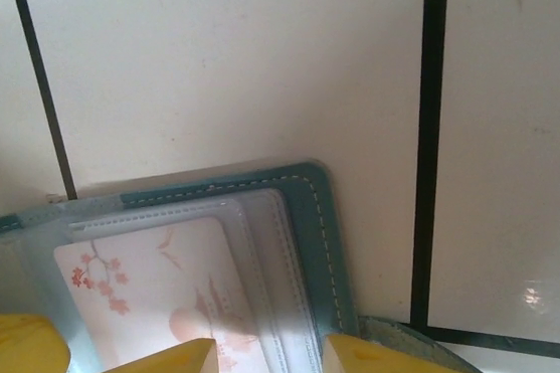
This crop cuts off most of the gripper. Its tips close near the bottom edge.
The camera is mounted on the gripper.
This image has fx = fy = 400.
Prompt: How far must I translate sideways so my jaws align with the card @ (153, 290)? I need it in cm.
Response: Probably 3.2 centimeters to the left.

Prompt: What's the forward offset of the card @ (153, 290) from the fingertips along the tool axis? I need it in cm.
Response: Looks like 2.0 centimeters.

